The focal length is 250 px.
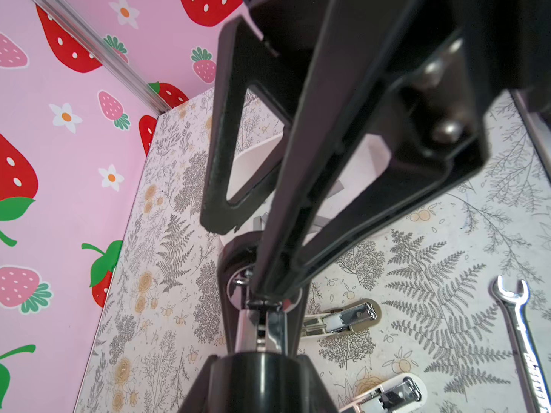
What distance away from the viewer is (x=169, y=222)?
0.523 meters

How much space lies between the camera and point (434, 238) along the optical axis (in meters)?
0.292

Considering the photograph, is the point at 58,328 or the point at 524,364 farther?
the point at 58,328

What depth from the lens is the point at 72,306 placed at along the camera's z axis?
1.598 feet

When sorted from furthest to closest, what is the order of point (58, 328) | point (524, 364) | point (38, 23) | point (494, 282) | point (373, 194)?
point (38, 23) → point (58, 328) → point (494, 282) → point (524, 364) → point (373, 194)

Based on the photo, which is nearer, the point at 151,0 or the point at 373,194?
the point at 373,194

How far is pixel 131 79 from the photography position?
27.58 inches

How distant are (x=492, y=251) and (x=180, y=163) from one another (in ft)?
1.856

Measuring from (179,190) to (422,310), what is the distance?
1.583 feet

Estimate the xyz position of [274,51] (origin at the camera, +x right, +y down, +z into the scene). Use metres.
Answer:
(-0.001, -0.058, 0.106)

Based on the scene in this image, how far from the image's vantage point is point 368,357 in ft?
0.893

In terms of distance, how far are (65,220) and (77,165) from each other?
0.123 meters

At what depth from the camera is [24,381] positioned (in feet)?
1.313

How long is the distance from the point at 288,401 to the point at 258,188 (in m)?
0.081

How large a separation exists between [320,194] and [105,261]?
653mm

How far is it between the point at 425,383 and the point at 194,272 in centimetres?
34.8

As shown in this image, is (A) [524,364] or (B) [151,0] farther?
(B) [151,0]

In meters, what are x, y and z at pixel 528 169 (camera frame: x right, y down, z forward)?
(0.261, -0.035, 0.284)

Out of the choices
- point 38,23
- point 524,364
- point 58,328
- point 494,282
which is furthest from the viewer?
point 38,23

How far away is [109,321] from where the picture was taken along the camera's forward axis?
1.587ft

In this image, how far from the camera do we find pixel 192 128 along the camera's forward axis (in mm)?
633

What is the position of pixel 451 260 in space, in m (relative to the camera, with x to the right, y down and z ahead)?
(0.185, 0.054, 0.278)

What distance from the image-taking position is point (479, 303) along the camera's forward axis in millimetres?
253
